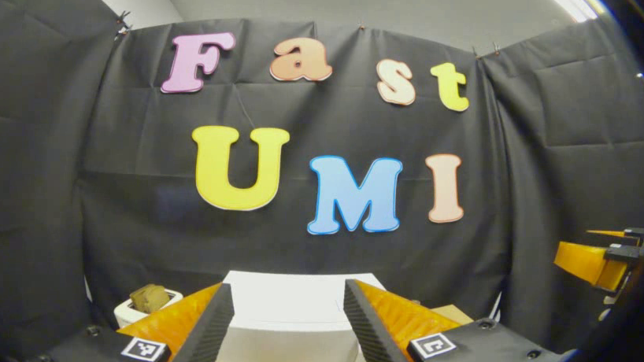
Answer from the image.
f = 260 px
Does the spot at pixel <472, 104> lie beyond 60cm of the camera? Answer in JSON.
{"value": true}
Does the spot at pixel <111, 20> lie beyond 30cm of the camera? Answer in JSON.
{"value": true}
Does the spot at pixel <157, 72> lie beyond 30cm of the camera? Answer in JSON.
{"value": true}
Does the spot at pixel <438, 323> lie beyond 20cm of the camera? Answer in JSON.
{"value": false}
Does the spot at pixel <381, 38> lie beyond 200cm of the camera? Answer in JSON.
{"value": false}
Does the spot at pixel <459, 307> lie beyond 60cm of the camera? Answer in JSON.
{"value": true}
